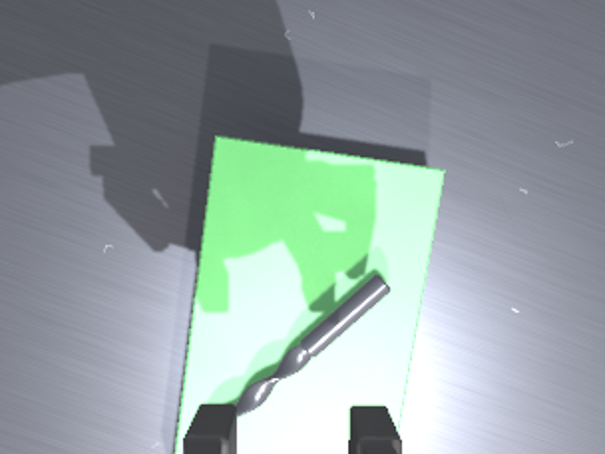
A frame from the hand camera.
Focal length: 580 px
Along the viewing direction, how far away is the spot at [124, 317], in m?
0.236 m
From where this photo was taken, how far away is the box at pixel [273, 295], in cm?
21.4 cm
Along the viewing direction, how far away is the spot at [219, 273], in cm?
21.3 cm
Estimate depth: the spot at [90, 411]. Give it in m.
0.238 m
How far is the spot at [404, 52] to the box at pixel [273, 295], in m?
0.110 m
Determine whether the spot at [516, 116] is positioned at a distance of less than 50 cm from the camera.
yes
